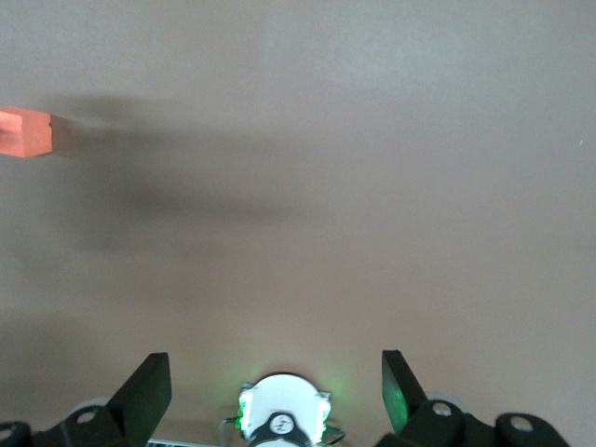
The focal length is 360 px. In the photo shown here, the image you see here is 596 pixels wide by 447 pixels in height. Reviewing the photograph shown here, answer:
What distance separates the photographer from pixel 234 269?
67.6 centimetres

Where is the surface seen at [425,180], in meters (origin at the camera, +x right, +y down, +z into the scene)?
(0.205, -0.074, 0.592)

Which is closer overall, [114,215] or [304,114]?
[304,114]

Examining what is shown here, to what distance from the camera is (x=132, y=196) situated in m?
0.637

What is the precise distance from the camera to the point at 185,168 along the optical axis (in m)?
0.612

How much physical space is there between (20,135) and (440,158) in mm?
655

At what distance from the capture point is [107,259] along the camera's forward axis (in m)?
0.687

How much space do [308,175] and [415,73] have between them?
8.85 inches

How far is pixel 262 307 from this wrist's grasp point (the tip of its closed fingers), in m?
0.551

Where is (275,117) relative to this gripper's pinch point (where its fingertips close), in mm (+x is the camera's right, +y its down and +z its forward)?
(-29, -230, 409)

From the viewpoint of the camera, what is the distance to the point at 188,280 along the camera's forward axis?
691 millimetres

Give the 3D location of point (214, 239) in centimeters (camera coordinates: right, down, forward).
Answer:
(-15.6, 2.7, 65.6)

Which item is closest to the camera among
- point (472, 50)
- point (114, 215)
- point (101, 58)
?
point (472, 50)

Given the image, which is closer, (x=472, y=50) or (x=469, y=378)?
(x=472, y=50)

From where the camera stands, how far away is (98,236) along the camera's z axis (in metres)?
0.670

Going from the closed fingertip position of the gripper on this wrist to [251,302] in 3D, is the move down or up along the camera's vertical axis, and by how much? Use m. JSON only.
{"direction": "down", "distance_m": 0.090}

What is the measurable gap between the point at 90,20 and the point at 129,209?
11.93 inches

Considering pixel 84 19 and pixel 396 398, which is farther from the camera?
pixel 84 19

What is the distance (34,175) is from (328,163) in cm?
52.1

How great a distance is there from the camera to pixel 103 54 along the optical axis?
55.6 centimetres

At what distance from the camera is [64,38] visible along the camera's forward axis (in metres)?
0.552

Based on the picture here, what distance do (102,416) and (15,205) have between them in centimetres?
73.4

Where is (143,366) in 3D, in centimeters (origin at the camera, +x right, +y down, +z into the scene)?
(-5.9, 5.4, 13.6)

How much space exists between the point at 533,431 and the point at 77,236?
0.754 metres

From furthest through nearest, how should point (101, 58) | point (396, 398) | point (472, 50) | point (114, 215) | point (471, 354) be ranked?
1. point (471, 354)
2. point (114, 215)
3. point (101, 58)
4. point (472, 50)
5. point (396, 398)

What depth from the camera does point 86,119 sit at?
1.951ft

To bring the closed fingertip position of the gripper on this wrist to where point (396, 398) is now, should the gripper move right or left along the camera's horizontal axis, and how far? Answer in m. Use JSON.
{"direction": "right", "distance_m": 0.045}
